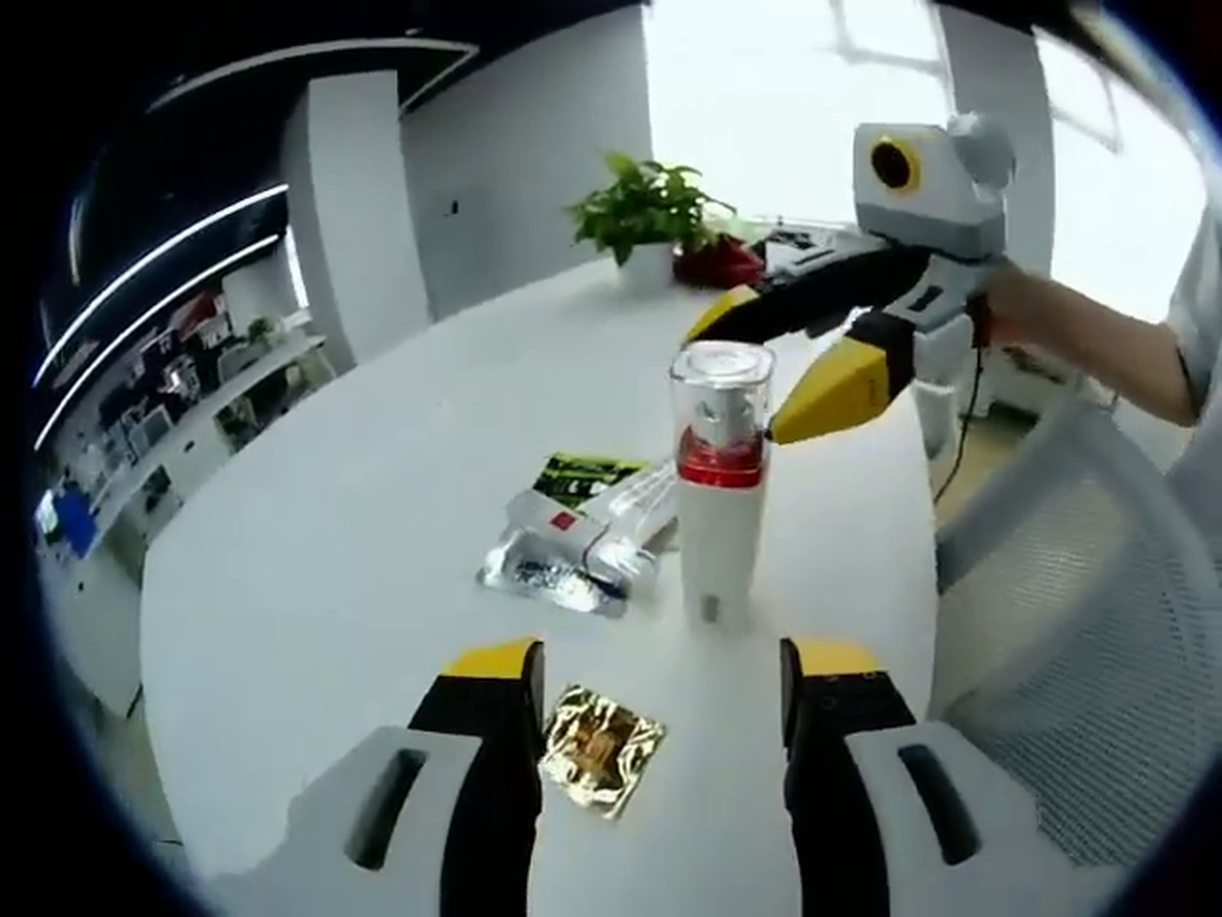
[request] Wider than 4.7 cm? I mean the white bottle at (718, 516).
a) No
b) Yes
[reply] a
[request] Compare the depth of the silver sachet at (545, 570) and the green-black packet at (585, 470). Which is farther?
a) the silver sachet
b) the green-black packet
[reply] b
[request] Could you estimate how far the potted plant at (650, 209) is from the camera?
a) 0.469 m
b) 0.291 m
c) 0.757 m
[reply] c
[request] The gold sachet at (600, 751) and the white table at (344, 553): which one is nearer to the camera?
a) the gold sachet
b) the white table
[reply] a
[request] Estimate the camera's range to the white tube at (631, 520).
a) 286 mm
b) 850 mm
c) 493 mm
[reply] a
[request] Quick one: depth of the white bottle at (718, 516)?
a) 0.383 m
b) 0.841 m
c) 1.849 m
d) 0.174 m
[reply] d
